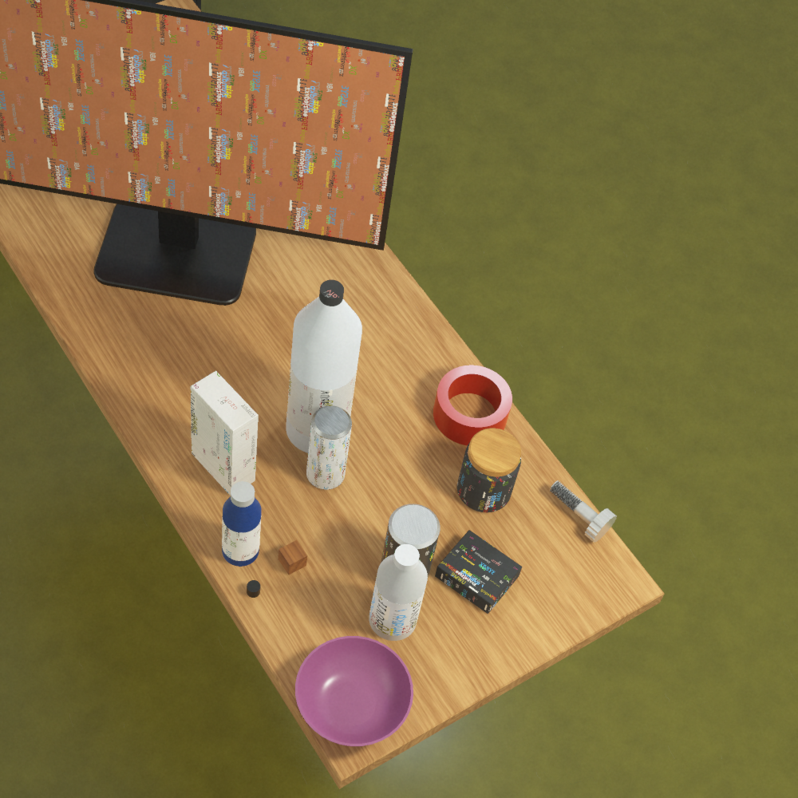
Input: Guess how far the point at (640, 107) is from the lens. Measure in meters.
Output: 3.69m.
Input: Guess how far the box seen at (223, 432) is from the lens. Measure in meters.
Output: 1.95m.
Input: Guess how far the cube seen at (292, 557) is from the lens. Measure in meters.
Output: 1.98m.
